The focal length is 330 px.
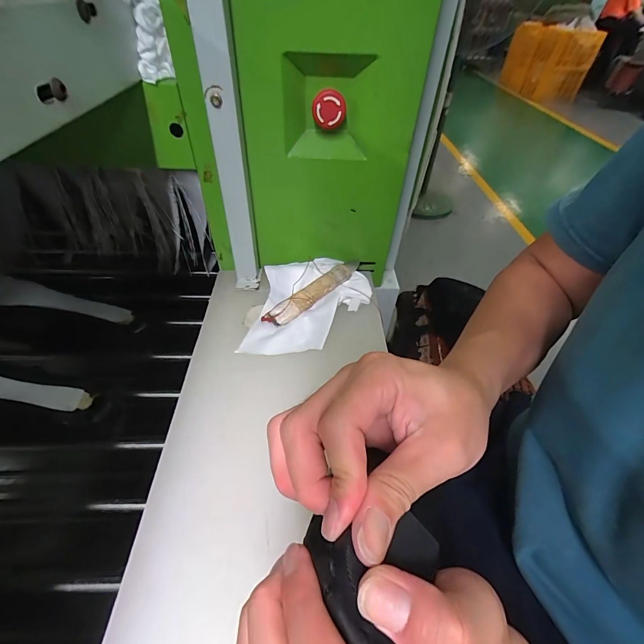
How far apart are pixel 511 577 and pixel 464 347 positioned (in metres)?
0.256

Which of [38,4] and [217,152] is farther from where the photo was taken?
[217,152]

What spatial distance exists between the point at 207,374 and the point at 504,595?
37.7 cm

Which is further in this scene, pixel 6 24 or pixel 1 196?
pixel 1 196

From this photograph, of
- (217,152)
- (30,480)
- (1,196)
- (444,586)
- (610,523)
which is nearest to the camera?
(444,586)

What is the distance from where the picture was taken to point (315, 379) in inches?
15.08

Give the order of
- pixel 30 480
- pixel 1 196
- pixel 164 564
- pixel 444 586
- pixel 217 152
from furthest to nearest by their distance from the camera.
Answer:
1. pixel 30 480
2. pixel 1 196
3. pixel 217 152
4. pixel 164 564
5. pixel 444 586

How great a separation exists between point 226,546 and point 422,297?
0.698 meters

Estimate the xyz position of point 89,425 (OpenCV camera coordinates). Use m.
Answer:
(-0.256, 0.115, 0.364)

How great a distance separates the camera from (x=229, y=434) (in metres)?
0.338

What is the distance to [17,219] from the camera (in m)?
0.442

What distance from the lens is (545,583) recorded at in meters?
0.298

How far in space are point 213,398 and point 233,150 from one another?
28.4cm

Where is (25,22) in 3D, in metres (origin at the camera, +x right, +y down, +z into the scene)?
(-0.185, -0.187, 0.206)

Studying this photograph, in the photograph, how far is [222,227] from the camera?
0.477 meters

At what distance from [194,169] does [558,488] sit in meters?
0.501

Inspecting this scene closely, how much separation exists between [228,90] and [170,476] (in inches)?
14.63

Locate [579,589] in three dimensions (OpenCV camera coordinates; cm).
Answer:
(22.0, 22.9, 28.2)

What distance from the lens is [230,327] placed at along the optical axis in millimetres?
430

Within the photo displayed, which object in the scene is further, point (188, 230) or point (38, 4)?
point (188, 230)

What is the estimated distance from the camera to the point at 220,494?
29.7 centimetres

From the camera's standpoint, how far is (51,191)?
44.1 cm

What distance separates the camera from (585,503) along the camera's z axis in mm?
250
